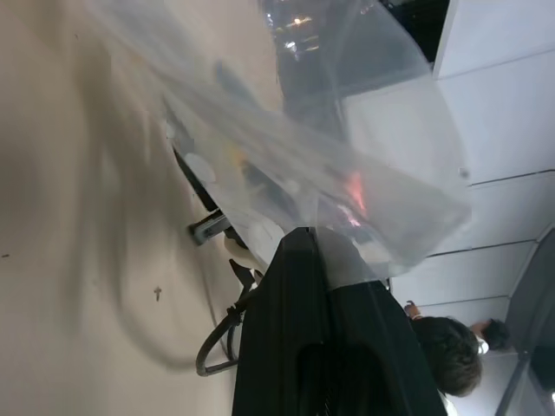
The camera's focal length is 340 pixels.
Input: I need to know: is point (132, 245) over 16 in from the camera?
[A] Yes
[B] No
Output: [B]
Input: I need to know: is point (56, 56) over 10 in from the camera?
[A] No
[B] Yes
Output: [A]
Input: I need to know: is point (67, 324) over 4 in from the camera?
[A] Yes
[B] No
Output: [A]
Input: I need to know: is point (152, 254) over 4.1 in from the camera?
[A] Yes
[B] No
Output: [A]
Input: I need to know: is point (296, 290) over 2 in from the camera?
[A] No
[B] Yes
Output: [B]
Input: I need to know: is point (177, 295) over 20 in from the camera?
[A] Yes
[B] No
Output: [B]
